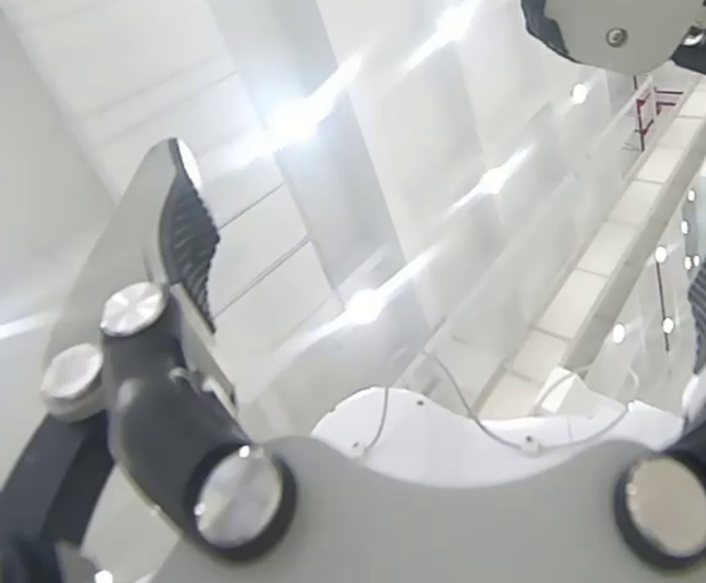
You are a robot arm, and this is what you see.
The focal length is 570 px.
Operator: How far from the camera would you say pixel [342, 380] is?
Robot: roughly 4.833 metres
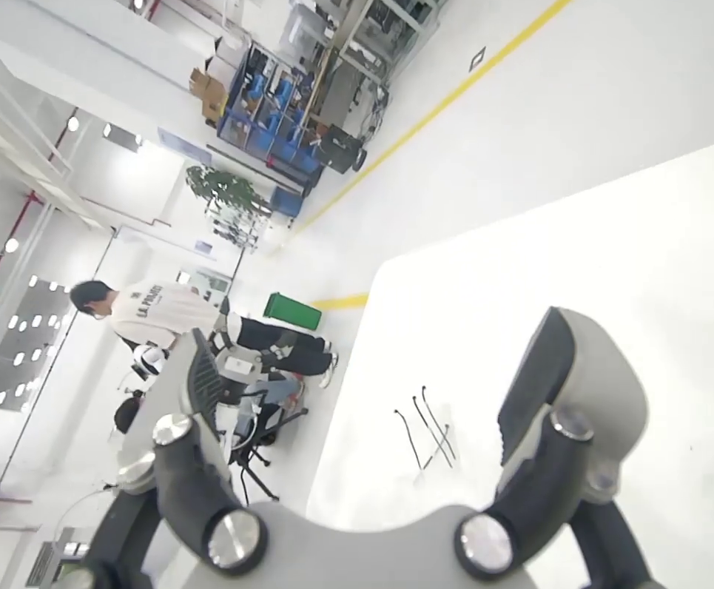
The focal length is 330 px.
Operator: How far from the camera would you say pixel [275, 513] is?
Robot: roughly 0.060 metres
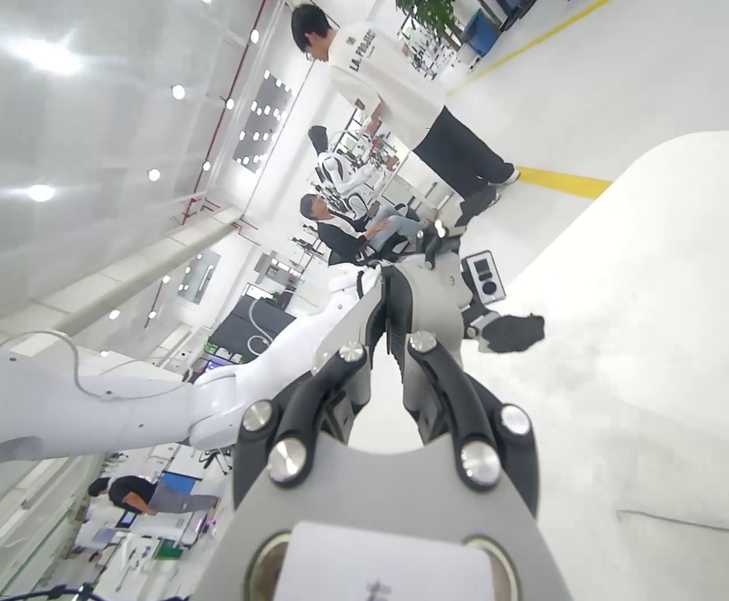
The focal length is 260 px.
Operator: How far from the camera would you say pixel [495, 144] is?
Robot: roughly 2.317 metres
